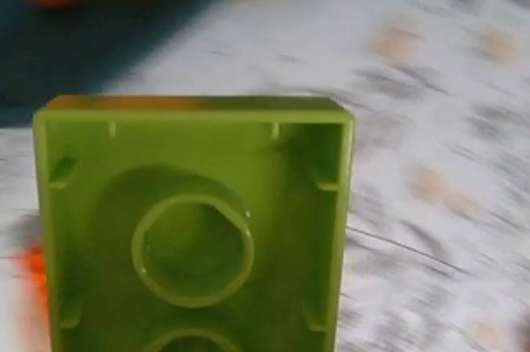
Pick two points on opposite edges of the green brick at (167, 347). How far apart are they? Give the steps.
Real size ≈ 3.3 cm
Endpoints: (54, 347), (332, 347)
Size in pixels = 332 − 54 = 278 px
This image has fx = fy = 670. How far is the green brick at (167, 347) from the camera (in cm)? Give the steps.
Depth = focal length × real size ÷ size in pixels = 670 × 3.3 ÷ 278 = 8.0 cm
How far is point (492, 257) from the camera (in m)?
0.286
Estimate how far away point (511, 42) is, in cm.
29.4
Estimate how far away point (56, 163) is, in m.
0.076
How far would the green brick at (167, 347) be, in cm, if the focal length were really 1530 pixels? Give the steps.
Depth = focal length × real size ÷ size in pixels = 1530 × 3.3 ÷ 278 = 18.2 cm
